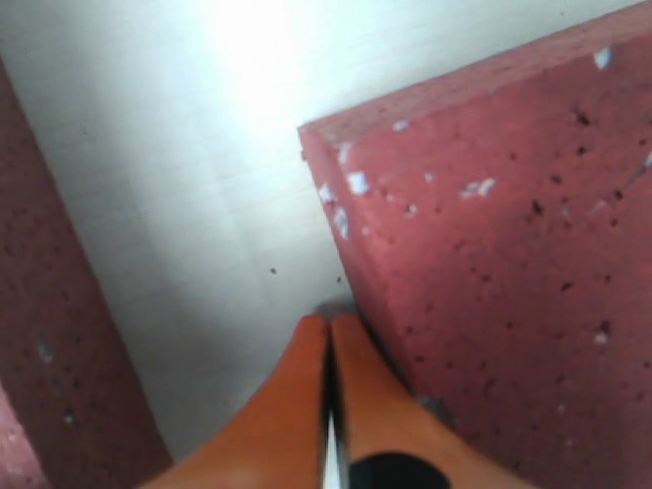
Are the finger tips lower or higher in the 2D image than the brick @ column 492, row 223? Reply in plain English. In the 2D image, the finger tips appear lower than the brick @ column 492, row 223.
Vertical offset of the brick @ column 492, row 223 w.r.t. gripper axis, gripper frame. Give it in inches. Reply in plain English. Nudge it 1.7 inches up.
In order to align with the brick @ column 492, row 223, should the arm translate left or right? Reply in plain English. Right, I think.
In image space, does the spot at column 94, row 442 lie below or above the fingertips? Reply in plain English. The spot at column 94, row 442 appears below the fingertips in the picture.
